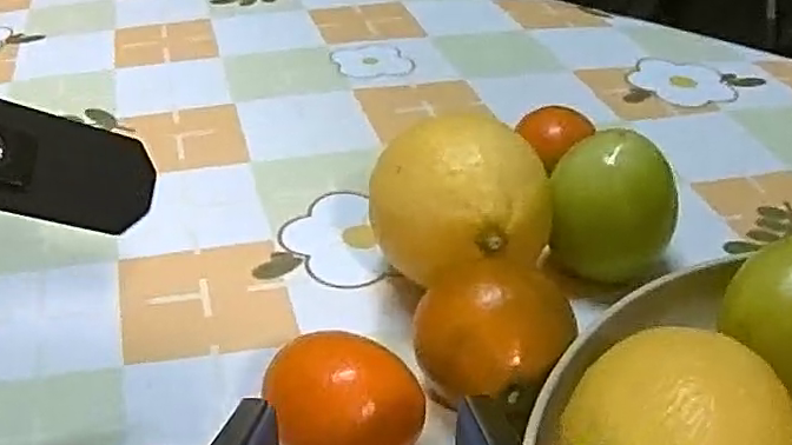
(1) To reach the darker orange at column 496, row 327 in this image, which way should the big lemon go vertically?
A) up
B) down
Solution: B
(2) Is the darker orange at column 496, row 327 too wide for gripper fingers that max out at 6 cm?
A) No
B) Yes
Solution: A
